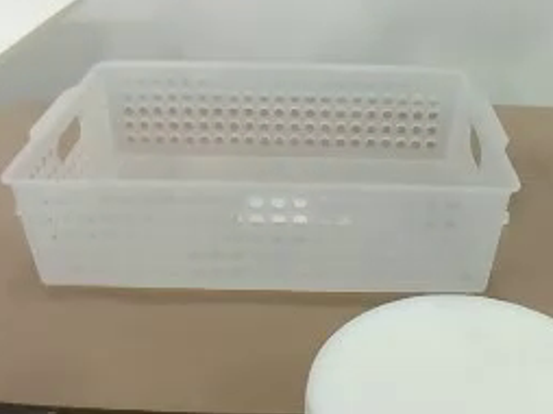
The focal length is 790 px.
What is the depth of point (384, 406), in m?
0.122
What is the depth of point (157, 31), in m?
1.352
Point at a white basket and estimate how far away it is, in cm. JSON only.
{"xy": [253, 149], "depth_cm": 60.5}
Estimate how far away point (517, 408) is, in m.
0.122
